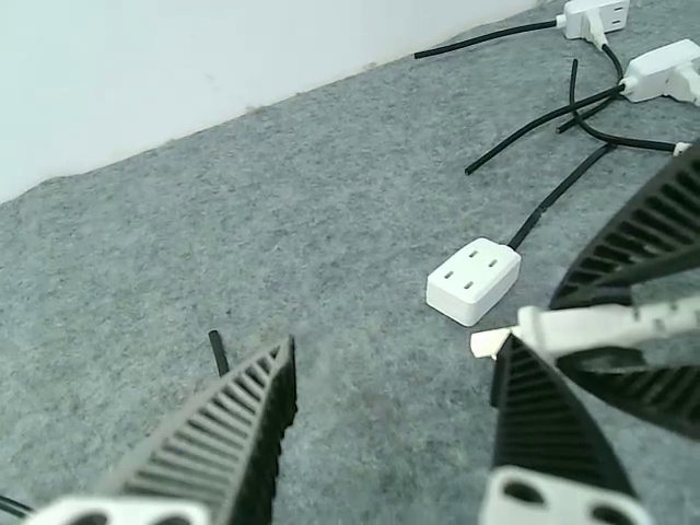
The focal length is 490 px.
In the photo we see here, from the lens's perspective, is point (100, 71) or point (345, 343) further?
point (100, 71)

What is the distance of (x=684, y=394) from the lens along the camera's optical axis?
0.323 feet

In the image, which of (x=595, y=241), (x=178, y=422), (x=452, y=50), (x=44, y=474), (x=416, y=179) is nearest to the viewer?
(x=178, y=422)

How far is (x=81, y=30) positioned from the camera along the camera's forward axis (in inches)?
14.73

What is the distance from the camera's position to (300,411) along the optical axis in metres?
0.245

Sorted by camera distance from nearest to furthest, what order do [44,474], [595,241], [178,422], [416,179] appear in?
[178,422], [595,241], [44,474], [416,179]

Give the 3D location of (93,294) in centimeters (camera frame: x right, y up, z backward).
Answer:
(-16.9, -2.1, -32.9)

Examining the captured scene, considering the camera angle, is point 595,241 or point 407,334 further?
point 407,334

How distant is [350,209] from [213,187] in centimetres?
12.0

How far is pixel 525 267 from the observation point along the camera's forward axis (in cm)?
28.1

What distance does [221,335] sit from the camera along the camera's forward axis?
0.286 metres

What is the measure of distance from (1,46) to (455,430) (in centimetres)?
40.6

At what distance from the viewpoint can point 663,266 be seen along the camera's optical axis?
0.351 ft

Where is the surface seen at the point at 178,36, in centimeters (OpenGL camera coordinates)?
(-13.8, 18.5, -40.5)

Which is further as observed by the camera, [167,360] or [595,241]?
[167,360]

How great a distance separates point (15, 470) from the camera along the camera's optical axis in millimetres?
250

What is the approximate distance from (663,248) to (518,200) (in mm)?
217

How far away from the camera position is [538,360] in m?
0.108

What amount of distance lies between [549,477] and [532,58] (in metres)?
0.439

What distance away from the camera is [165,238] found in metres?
0.357

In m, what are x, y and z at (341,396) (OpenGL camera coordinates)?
(-0.003, -0.067, -0.246)

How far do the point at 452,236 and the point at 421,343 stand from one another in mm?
81

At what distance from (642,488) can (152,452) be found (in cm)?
19.6
